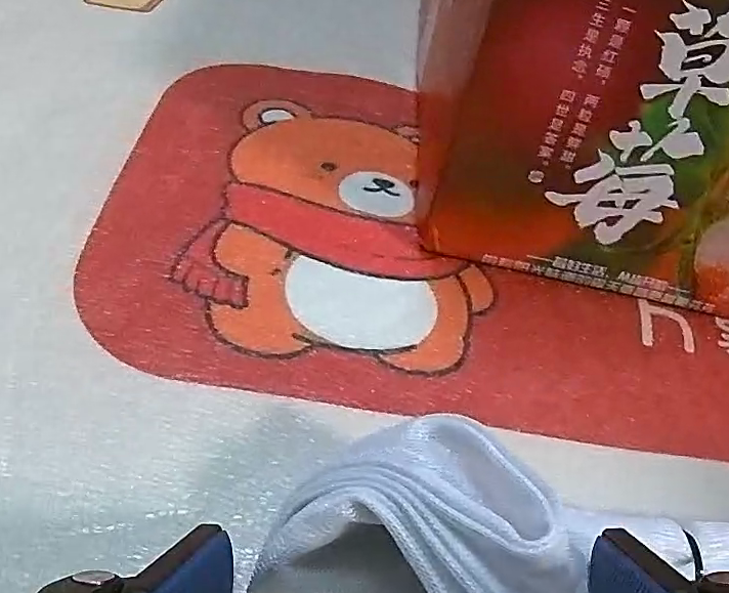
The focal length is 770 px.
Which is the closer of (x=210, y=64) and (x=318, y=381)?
(x=318, y=381)

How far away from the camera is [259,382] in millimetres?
202

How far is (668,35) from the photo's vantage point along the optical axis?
0.626 ft

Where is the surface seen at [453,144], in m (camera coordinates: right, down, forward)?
(0.026, -0.045, 0.224)

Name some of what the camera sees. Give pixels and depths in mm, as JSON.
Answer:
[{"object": "white sock", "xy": [464, 540], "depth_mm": 140}]

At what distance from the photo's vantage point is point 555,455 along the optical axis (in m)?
0.20

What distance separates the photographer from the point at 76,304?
0.686 ft

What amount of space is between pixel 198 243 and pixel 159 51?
0.434 ft

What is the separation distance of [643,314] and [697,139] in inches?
2.71

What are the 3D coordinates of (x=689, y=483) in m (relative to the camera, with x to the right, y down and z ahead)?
(0.095, 0.054, 0.204)

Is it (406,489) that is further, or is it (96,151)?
(96,151)

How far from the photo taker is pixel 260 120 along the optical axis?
0.969 ft

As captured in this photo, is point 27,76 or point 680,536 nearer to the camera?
point 680,536

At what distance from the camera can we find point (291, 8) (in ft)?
1.25

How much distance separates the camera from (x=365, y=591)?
0.15 meters

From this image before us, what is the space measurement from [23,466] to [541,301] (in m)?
0.17

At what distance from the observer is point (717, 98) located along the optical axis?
20.1 cm
